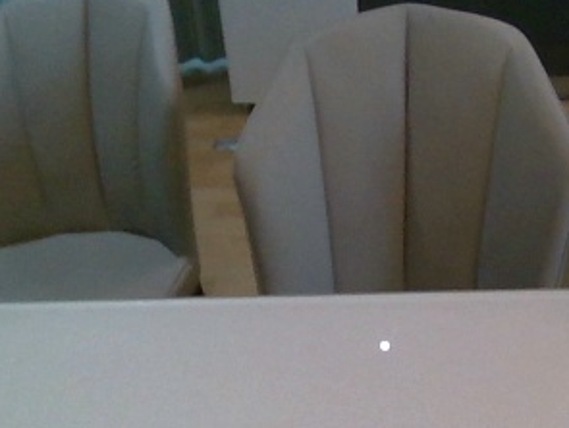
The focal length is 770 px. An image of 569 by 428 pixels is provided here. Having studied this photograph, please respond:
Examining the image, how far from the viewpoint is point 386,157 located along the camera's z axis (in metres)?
1.068

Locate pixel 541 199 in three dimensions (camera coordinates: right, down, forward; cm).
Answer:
(33.2, -2.0, 97.6)

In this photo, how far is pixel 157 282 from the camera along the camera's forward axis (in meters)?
1.434

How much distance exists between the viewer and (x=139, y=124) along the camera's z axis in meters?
1.451

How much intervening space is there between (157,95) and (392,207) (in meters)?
0.526

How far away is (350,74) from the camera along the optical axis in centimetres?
105.6

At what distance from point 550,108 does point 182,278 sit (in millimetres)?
776

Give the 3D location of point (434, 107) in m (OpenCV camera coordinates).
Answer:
(0.202, -0.142, 1.038)

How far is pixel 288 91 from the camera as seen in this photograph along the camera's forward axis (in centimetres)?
107.1

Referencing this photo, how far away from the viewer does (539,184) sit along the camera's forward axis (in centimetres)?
97.4

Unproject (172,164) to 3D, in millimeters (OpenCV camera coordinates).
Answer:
(-199, -85, 1462)

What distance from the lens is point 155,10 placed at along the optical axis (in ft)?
4.536

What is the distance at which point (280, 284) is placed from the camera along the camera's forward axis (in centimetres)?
113.5

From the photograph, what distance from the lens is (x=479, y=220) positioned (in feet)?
3.439
